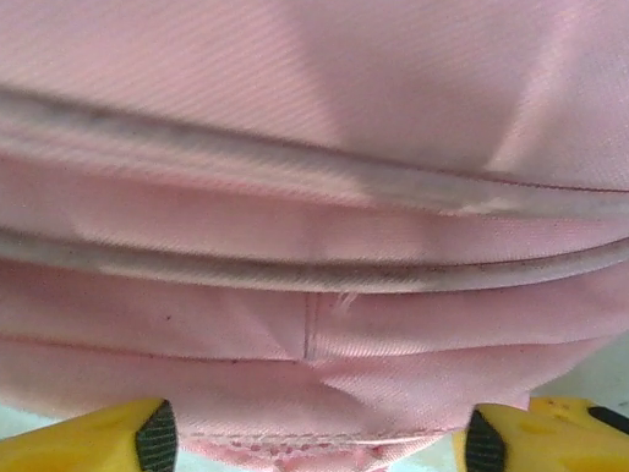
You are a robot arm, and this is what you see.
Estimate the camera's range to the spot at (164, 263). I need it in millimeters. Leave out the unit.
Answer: 105
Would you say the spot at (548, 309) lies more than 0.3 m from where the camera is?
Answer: no
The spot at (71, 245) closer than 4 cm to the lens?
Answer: no
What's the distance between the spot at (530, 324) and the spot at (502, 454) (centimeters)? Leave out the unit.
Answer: 5.9
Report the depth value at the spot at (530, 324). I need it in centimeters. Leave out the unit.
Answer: 12.8
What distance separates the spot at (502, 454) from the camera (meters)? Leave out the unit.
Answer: 0.077
